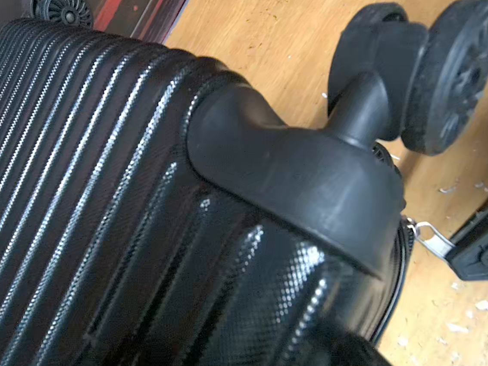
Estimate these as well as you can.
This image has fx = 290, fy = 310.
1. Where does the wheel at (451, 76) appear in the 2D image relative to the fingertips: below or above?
above
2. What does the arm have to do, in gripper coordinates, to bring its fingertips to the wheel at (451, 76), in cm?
right 6.4 centimeters / up 7.7 centimeters / forward 1.8 centimeters
